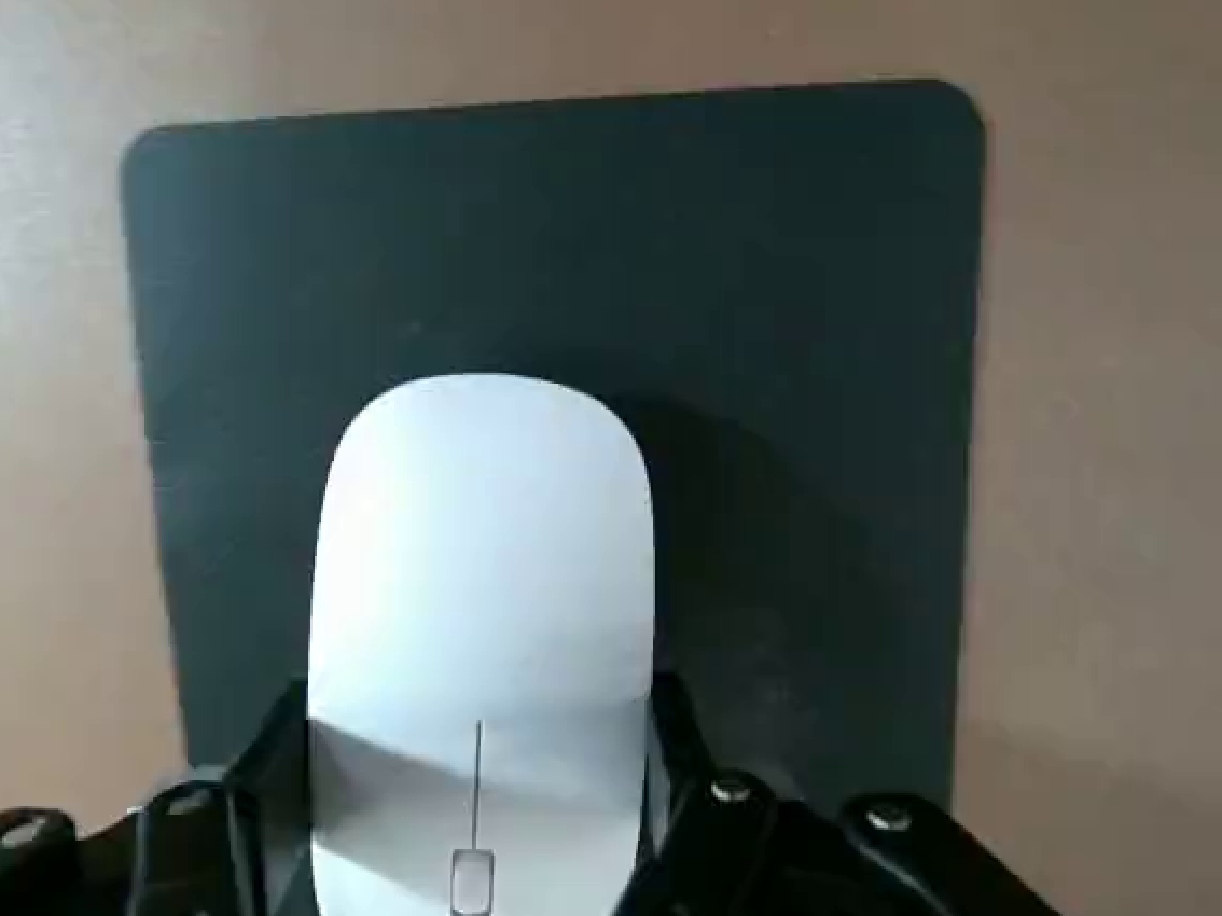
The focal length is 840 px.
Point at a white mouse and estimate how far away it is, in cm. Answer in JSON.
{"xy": [485, 587], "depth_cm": 14.0}
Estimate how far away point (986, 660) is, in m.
0.16
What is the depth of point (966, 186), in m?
0.15
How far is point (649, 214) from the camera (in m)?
0.16
